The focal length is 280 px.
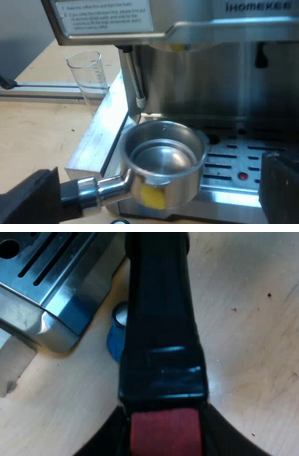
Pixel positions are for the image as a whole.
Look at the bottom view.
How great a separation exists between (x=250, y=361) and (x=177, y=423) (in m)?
0.208

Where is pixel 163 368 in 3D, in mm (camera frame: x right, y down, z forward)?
(3, 5, 84)

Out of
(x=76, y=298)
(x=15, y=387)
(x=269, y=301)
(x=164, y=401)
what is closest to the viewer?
(x=164, y=401)

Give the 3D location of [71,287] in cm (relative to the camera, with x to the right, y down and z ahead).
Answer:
(-6.8, -5.3, 23.7)

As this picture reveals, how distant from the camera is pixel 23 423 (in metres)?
0.258

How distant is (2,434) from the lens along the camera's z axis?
0.255 meters

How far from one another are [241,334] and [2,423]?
238 millimetres

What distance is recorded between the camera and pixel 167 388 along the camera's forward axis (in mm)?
82

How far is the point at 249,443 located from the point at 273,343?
218 millimetres

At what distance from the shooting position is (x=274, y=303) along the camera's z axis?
11.30 inches

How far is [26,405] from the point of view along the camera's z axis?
0.263 m

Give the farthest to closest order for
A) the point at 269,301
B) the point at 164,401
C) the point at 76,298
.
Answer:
the point at 269,301, the point at 76,298, the point at 164,401

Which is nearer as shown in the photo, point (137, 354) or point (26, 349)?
point (137, 354)

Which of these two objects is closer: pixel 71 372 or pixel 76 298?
pixel 76 298

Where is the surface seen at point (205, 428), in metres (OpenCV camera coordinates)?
(0.016, 0.024, 0.089)

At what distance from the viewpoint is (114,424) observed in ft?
0.295

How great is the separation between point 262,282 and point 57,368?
0.223 m

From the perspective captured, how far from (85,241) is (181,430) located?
0.213m

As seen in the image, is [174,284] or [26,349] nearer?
[174,284]

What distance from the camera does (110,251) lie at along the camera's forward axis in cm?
25.4

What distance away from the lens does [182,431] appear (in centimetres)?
8.1

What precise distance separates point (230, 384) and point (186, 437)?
195 millimetres

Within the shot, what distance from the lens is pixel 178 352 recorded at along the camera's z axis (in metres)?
0.086
